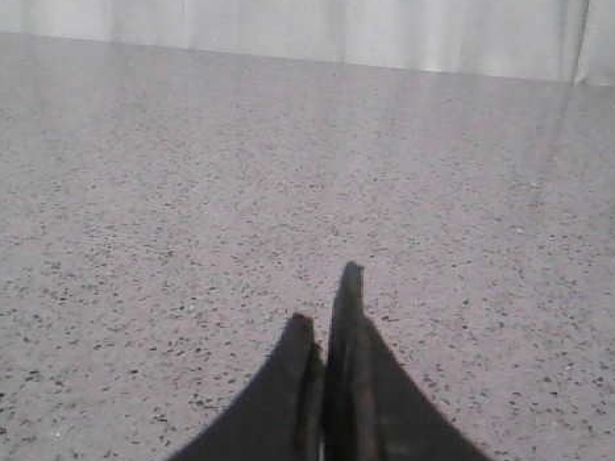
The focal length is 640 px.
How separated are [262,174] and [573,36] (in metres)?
0.462

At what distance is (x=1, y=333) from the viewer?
25.8 centimetres

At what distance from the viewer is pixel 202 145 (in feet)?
1.520

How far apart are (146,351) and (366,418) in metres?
0.188

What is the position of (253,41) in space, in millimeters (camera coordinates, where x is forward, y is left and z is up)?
(742, 62, 217)

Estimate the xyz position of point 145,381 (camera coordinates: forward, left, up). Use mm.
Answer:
(236, 58, -54)

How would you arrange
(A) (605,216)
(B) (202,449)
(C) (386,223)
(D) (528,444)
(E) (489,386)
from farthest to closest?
(A) (605,216), (C) (386,223), (E) (489,386), (D) (528,444), (B) (202,449)

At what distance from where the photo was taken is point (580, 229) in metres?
0.371

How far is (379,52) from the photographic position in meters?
0.733

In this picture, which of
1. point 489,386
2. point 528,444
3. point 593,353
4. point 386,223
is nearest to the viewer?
point 528,444

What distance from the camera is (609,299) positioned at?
0.995 feet

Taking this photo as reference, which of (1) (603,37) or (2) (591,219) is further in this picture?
(1) (603,37)

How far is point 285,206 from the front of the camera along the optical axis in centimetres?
37.9

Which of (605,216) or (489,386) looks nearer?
(489,386)

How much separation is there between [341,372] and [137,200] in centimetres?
29.3

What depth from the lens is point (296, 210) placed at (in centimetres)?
37.4

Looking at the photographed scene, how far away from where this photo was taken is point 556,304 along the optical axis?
0.972 feet

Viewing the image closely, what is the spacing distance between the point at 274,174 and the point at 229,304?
0.156 meters

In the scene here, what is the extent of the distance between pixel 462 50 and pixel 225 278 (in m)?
0.522

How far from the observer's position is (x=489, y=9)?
0.699 m

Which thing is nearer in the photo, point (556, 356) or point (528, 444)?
point (528, 444)

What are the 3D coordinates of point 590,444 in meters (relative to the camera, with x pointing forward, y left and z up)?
(0.218, -0.096, -0.072)

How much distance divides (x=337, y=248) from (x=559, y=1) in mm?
505
